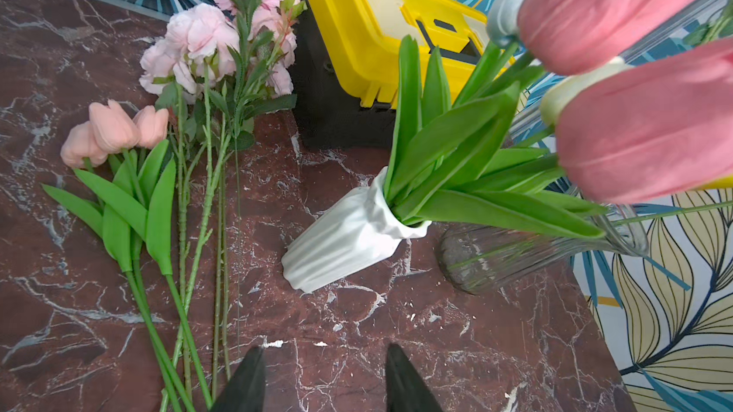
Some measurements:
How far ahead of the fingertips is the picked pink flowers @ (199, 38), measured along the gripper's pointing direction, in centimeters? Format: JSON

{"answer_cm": 26.4}

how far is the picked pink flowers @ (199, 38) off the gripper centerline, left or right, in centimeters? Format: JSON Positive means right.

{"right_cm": -12.4}

